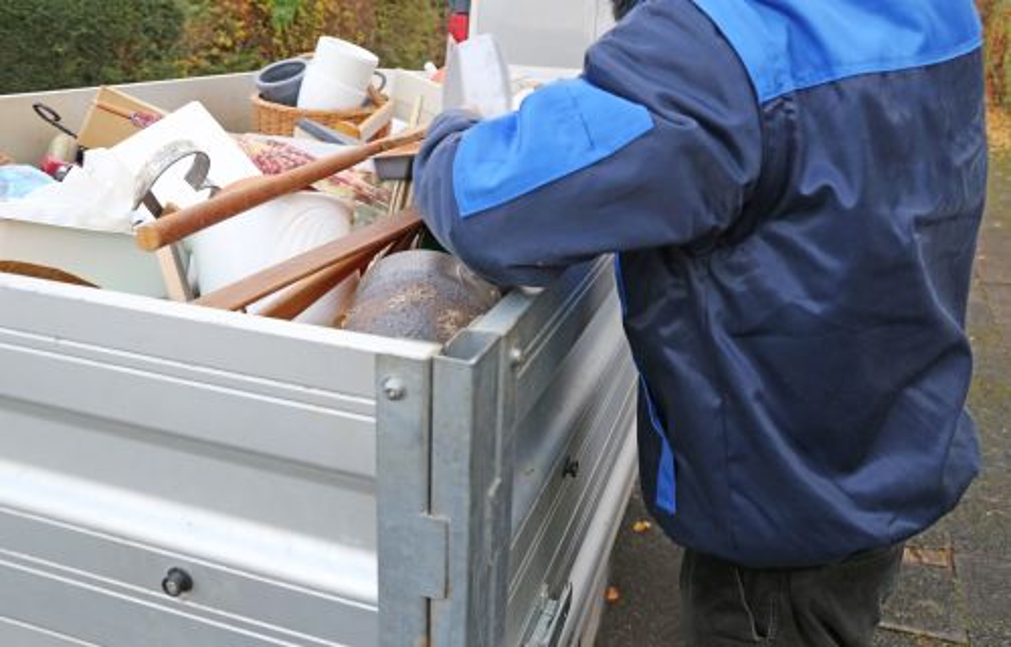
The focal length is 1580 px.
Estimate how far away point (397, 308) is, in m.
2.127
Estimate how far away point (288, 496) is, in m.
1.995
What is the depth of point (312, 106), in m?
3.238
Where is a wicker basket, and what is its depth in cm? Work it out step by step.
Position in the image: (332, 120)
Edge pixels: (253, 118), (387, 124)
Size in pixels = sqrt((387 - 253)^2 + (124 - 118)^2) = 134 px
True size ≈ 27.0 cm
Depth = focal length * true size / size in pixels = 1580 * 27.0 / 134 = 318.4 cm
